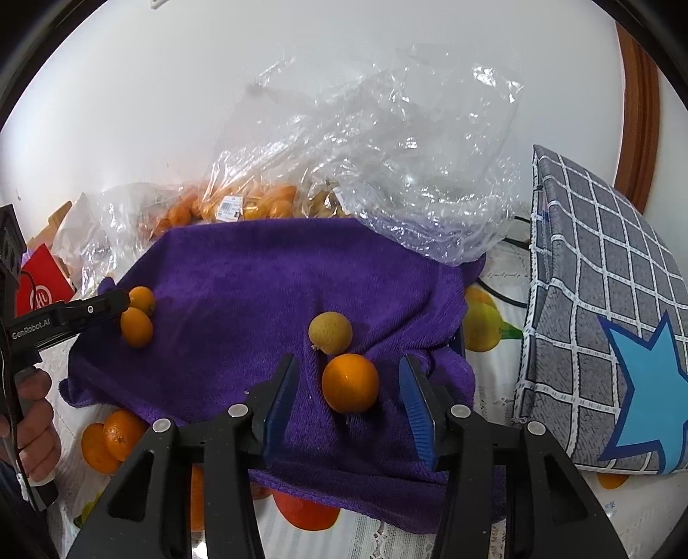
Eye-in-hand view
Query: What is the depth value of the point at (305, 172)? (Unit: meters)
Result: about 0.316 meters
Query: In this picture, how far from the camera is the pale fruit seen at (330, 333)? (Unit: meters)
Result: about 0.159 meters
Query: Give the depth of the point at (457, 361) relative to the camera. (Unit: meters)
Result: about 0.126 meters
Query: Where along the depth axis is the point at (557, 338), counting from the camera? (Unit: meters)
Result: about 0.139 meters
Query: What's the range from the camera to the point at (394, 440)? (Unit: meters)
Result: about 0.118 meters
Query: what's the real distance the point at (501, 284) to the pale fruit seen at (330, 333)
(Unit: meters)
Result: about 0.158 meters
